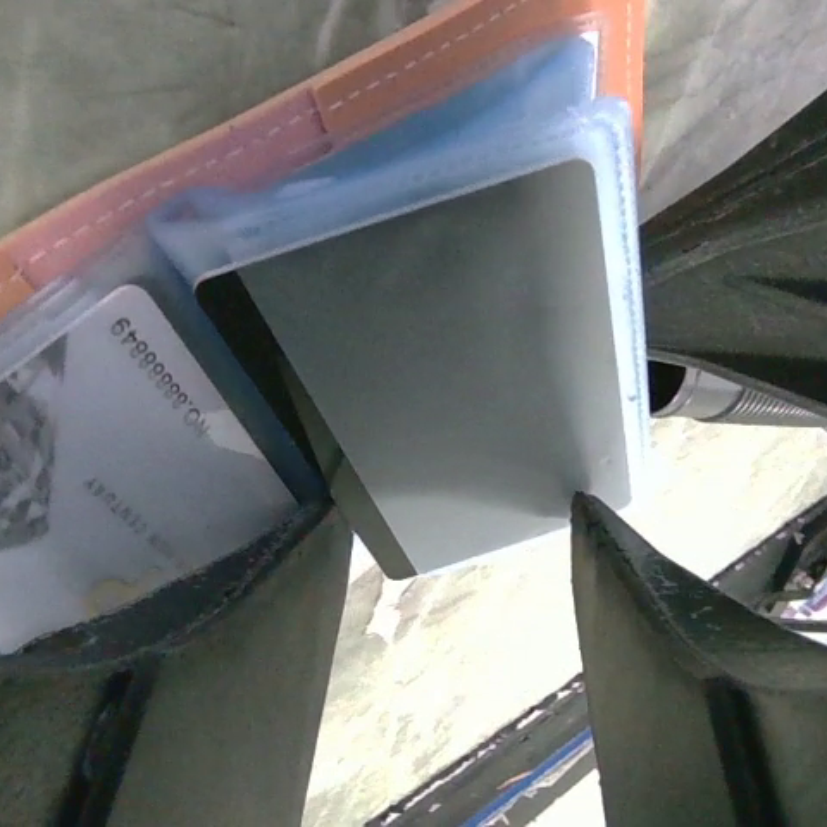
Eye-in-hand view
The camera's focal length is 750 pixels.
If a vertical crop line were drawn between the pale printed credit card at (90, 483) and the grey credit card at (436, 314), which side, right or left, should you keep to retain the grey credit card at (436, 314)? right
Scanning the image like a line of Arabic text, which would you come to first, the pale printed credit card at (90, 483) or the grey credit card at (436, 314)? the grey credit card
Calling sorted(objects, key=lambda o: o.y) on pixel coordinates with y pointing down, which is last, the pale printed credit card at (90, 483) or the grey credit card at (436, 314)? the pale printed credit card
